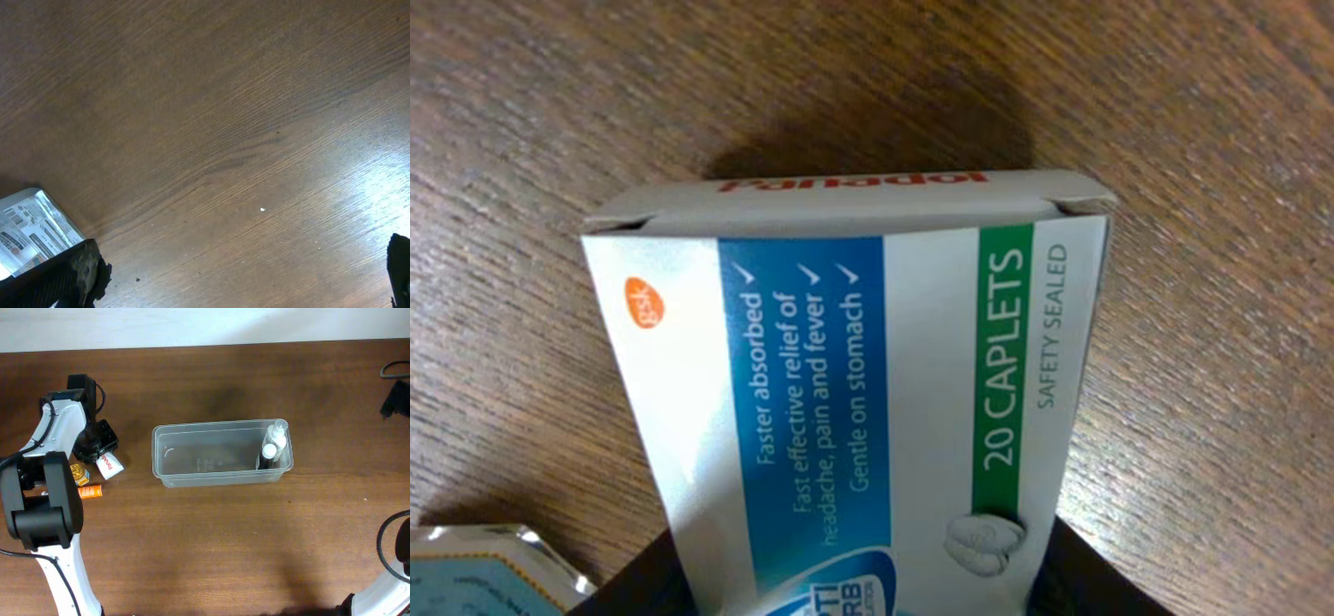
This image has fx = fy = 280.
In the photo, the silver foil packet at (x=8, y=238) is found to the left of the gripper.
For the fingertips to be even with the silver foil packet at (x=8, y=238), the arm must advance 12.7 centimeters.
